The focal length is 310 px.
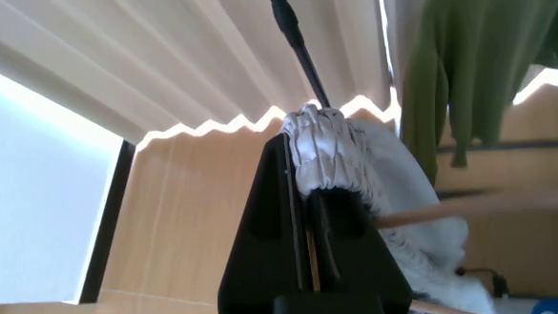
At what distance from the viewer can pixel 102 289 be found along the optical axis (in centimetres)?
153.0

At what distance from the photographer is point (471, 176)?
1.024 metres

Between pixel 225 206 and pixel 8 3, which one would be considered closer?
pixel 8 3

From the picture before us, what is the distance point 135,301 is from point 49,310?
1.929 feet

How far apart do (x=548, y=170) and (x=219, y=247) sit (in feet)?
3.903

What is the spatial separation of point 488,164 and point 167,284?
4.450 ft

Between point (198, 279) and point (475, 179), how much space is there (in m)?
1.123

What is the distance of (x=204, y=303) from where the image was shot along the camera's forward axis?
1.287 meters

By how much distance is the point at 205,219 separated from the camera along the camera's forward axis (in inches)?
54.86

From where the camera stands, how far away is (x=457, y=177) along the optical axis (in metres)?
1.038

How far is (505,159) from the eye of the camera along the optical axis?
1.003 meters

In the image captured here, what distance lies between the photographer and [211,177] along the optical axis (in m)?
1.455

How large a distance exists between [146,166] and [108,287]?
2.082 ft

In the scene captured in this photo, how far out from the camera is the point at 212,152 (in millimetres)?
1498

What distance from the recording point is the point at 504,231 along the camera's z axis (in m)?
0.968

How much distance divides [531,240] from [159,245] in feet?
4.687

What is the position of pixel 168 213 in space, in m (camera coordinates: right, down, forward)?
(-0.537, 0.272, 1.486)

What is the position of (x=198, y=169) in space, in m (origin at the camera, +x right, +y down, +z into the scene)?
(-0.390, 0.059, 1.496)

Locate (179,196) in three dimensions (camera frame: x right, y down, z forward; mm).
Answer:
(-483, 189, 1493)
